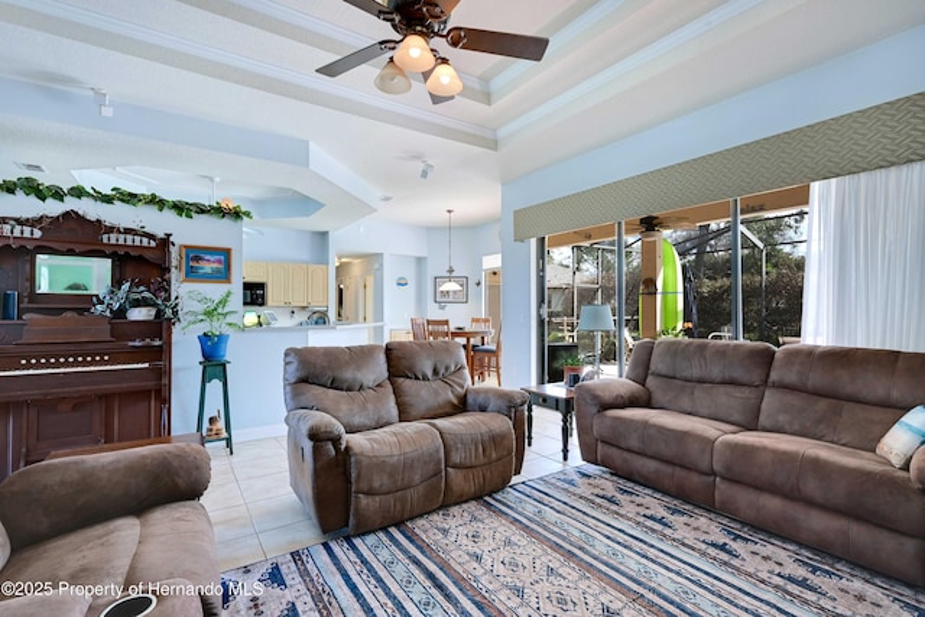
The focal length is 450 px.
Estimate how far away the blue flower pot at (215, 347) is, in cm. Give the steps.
Opposite edges: (197, 338), (229, 338)
Physical size ≈ 26.4 cm
Size in the image = 229 - 197 = 32 px
Depth = focal length · physical size / size in the image = 450 · 26.4 / 32 = 371.2 cm
